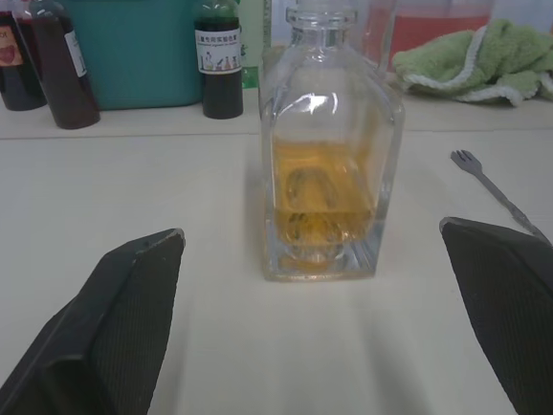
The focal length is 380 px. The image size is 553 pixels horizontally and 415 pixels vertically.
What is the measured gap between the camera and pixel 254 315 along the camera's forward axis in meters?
0.157

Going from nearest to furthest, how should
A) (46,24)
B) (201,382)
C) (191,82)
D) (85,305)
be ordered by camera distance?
(85,305) < (201,382) < (46,24) < (191,82)

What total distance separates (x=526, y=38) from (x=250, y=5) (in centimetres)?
28.0

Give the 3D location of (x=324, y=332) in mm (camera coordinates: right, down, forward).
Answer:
(19, 50, 150)

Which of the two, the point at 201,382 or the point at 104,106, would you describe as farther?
the point at 104,106

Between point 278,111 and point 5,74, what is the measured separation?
33.7cm

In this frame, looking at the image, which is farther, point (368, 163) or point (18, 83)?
point (18, 83)

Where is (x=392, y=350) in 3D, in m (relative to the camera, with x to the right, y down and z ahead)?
(0.044, 0.054, 0.143)

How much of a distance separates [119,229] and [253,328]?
0.098 metres

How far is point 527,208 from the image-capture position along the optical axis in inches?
8.78

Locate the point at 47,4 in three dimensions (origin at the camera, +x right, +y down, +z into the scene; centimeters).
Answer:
(-17.6, -15.6, 28.5)

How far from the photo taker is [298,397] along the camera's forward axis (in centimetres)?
12.7

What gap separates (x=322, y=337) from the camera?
148 millimetres

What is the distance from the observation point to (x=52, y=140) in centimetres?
30.7

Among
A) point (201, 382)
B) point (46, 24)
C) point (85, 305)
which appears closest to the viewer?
point (85, 305)

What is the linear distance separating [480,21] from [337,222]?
16.22 inches

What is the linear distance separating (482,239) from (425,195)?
0.163 m

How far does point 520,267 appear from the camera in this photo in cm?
6.9

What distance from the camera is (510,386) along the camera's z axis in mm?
72

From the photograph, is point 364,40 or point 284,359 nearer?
point 284,359

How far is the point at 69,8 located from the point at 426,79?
32.4cm

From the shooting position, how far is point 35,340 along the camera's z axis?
5.9 centimetres

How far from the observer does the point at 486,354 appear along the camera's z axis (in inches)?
3.15
